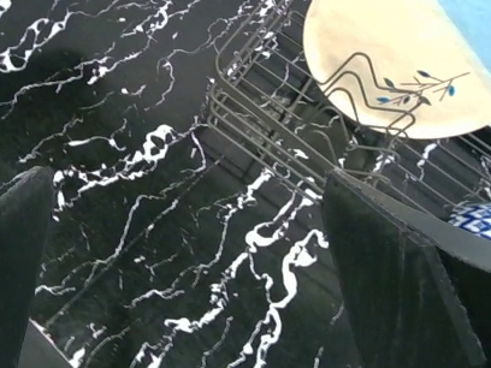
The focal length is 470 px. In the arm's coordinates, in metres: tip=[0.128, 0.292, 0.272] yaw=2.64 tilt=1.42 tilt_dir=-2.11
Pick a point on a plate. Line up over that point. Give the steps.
Plate: at (423, 42)
Spot straight below the gripper: (109, 314)
Gap right in the image: about 0.266 m
Gap up in the image: about 0.233 m
Image right, in the arm's axes = (cos(yaw), sin(yaw)) = (cos(2.64), sin(2.64)) = (-0.877, 0.481)
Image up, in the arm's axes = (-sin(yaw), cos(yaw)) = (-0.481, -0.877)
Move = gap right * image right + gap up * image up = 0.266 * (-0.877, 0.481) + 0.233 * (-0.481, -0.877) = (-0.345, -0.076) m
Goal = tip + move = (0.128, 0.292) + (-0.345, -0.076) = (-0.217, 0.216) m
Length of the move = sqrt((-0.345)^2 + (-0.076)^2) = 0.353 m
Already lined up (within 0.02 m)? 0.353 >= 0.02, so no
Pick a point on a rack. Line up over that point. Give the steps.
Rack: at (268, 104)
Spot straight below the gripper: (109, 314)
Gap right in the image: about 0.152 m
Gap up in the image: about 0.217 m
Image right, in the arm's axes = (cos(yaw), sin(yaw)) = (cos(2.64), sin(2.64)) = (-0.877, 0.481)
Image up, in the arm's axes = (-sin(yaw), cos(yaw)) = (-0.481, -0.877)
Move = gap right * image right + gap up * image up = 0.152 * (-0.877, 0.481) + 0.217 * (-0.481, -0.877) = (-0.238, -0.117) m
Goal = tip + move = (0.128, 0.292) + (-0.238, -0.117) = (-0.110, 0.175) m
Length of the move = sqrt((-0.238)^2 + (-0.117)^2) = 0.265 m
Already lined up (within 0.02 m)? 0.265 >= 0.02, so no
